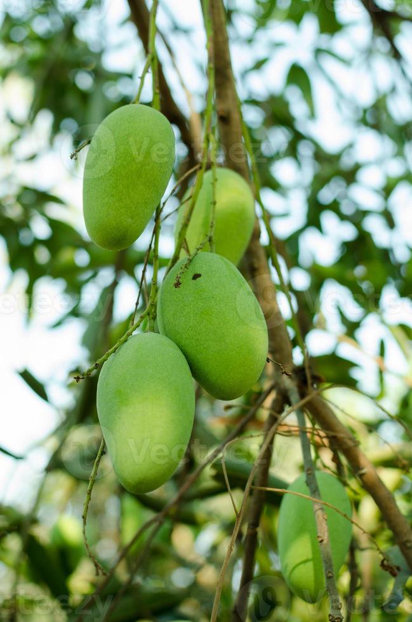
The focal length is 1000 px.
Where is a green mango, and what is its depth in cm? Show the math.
Location: (145, 410)
Edge pixels: (143, 491), (148, 332)
Size in pixels = √((148 - 143)² + (491 - 332)²) = 159 px
Physical size ≈ 10.5 cm
Depth = focal length · physical size / size in pixels = 1000 · 10.5 / 159 = 66.0 cm
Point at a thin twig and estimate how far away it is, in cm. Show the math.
Location: (86, 507)
Edge pixels: (96, 574), (103, 438)
Size in pixels = √((103 - 96)² + (574 - 438)²) = 136 px
Physical size ≈ 9.0 cm
Depth = focal length · physical size / size in pixels = 1000 · 9.0 / 136 = 66.2 cm
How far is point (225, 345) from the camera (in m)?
0.69
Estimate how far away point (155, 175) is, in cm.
73.0
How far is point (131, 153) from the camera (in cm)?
72.7
